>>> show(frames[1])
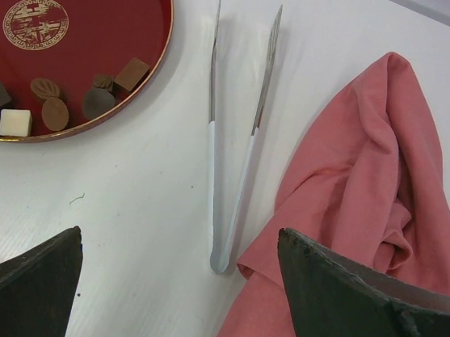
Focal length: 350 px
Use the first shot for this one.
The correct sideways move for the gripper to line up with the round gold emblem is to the left.
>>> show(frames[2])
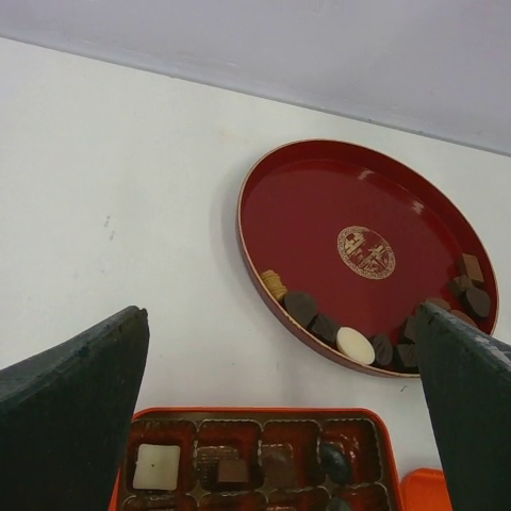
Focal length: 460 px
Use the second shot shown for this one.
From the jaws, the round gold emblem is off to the right as seen in the photo.
